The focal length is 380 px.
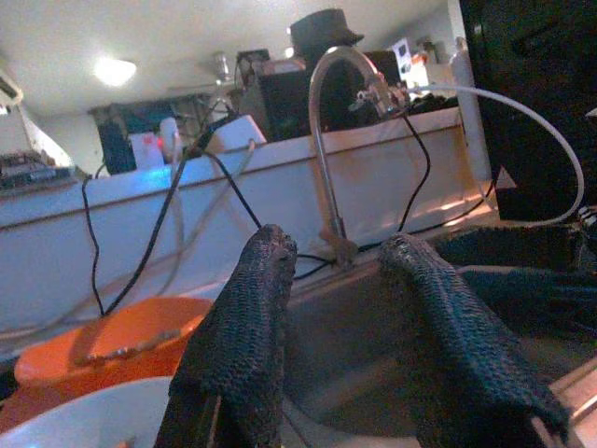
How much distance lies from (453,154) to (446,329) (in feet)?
2.67

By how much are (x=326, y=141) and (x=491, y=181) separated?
322 mm

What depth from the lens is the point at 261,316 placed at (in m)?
0.07

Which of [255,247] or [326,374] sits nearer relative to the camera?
[255,247]

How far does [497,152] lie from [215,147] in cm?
48.4

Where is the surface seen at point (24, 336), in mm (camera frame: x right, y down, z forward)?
(-363, 149, 490)

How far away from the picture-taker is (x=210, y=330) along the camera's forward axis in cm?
6.5

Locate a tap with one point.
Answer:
(319,140)

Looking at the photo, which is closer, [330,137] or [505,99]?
[505,99]

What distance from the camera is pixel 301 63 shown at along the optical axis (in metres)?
0.78

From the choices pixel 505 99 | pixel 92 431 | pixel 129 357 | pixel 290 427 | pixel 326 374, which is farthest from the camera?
pixel 326 374

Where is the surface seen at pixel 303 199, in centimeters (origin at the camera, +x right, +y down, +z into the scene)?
(0.5, -4.2, 65.4)

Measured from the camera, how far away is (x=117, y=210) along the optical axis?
1.743 feet

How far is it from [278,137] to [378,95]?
0.32m

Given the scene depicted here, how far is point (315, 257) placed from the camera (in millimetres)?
652

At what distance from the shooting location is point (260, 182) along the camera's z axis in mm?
622

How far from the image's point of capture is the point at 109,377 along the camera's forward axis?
0.32 meters

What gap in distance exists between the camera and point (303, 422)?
0.903ft
